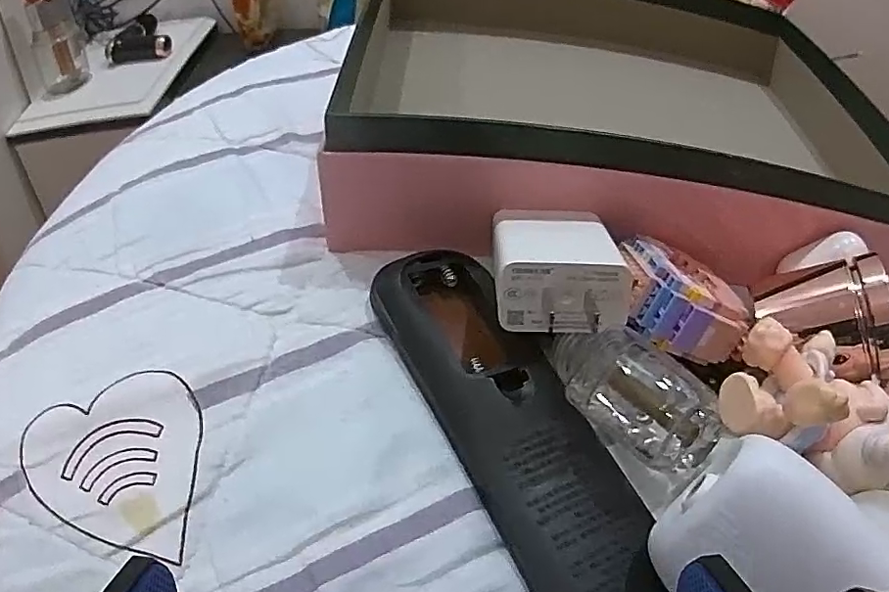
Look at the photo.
gripper opening for the white charger: 0.040 meters
